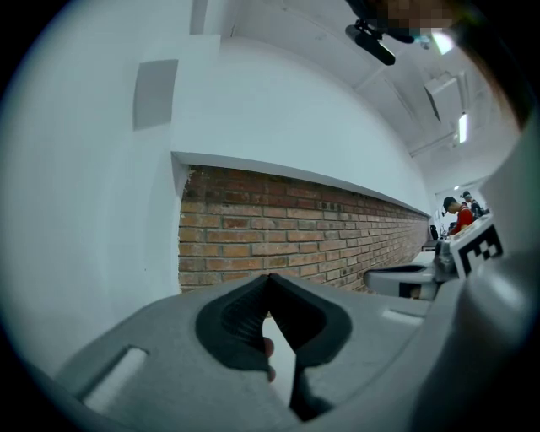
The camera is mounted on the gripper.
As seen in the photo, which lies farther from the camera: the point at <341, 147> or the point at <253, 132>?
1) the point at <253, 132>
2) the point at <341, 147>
2
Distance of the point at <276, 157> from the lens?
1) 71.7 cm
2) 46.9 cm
2
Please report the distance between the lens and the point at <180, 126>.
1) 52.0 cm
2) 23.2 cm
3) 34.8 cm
3
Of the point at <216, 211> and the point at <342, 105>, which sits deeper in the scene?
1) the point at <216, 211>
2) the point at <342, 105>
2
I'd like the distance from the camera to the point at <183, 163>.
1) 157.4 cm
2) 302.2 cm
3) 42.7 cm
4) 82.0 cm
3
